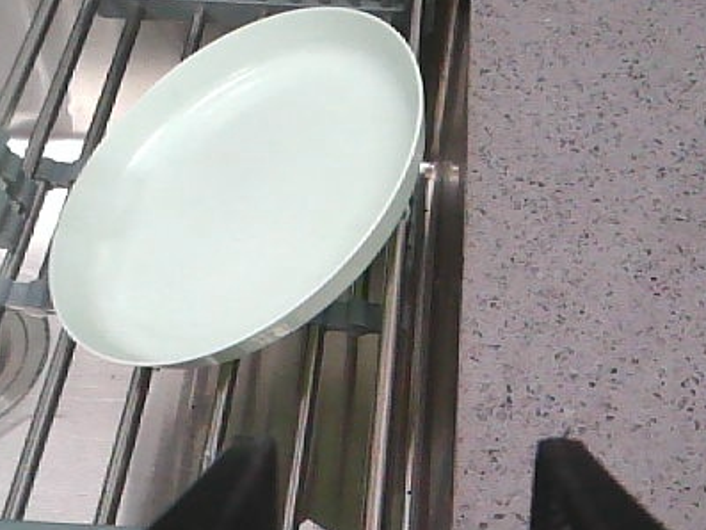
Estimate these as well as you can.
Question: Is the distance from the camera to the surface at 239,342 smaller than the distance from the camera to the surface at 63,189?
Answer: Yes.

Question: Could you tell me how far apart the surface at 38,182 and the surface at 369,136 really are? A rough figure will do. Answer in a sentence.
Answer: The distance of the surface at 38,182 from the surface at 369,136 is about 17 centimeters.

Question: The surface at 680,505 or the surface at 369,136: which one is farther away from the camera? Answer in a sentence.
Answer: Between the surface at 680,505 and the surface at 369,136, the object deeper in the scene is the surface at 369,136.

